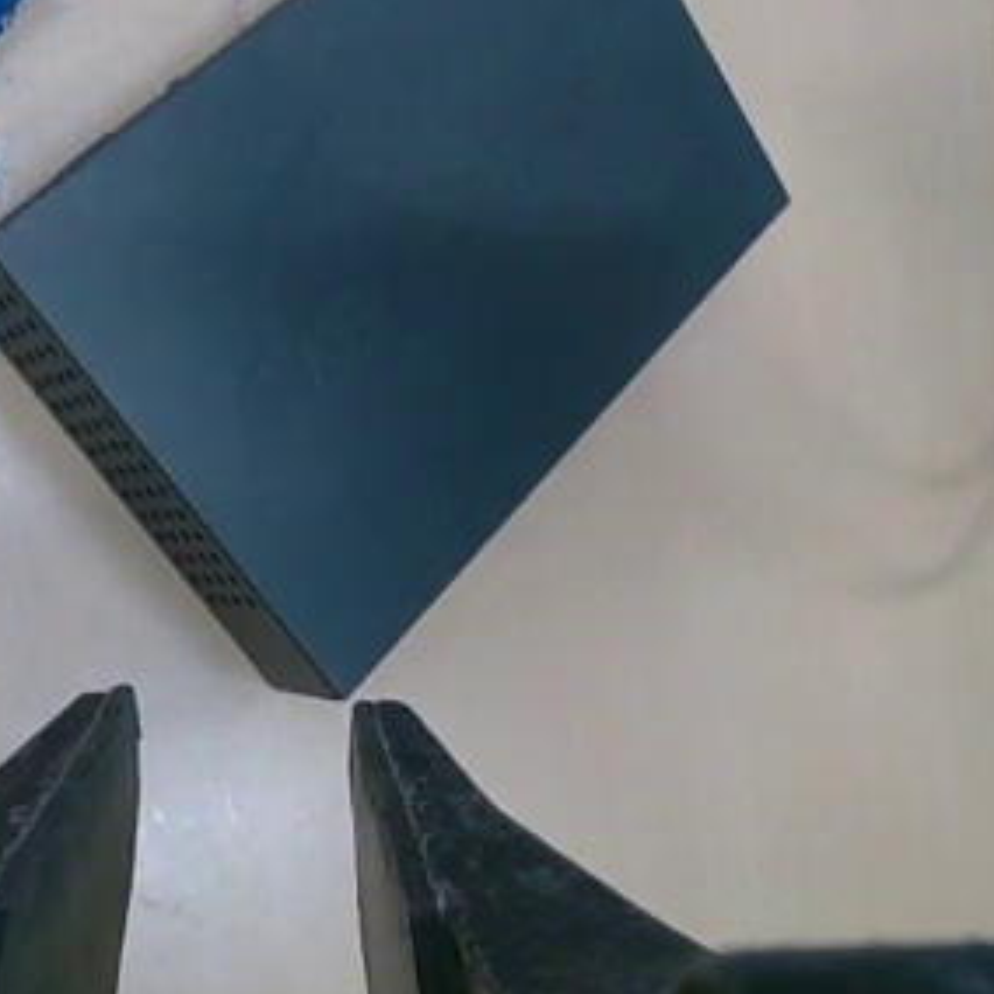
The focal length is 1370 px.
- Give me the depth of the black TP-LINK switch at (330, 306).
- 9 in
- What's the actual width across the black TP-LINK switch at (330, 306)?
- 4 in
